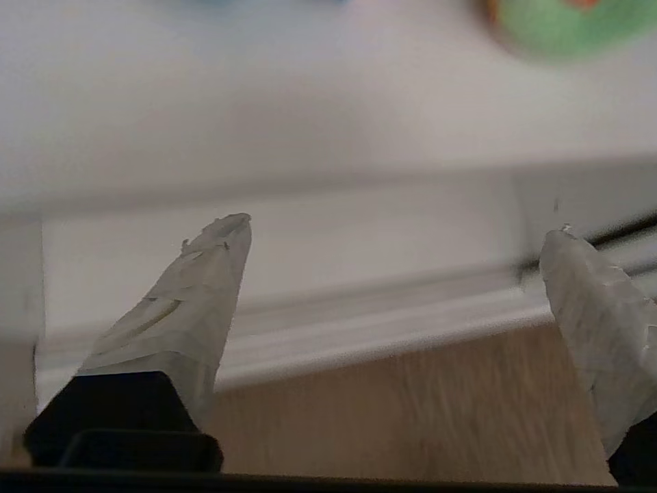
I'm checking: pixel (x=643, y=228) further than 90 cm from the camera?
Nope.
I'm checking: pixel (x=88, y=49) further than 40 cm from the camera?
Nope.
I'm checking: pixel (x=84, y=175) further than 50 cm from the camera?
Nope.
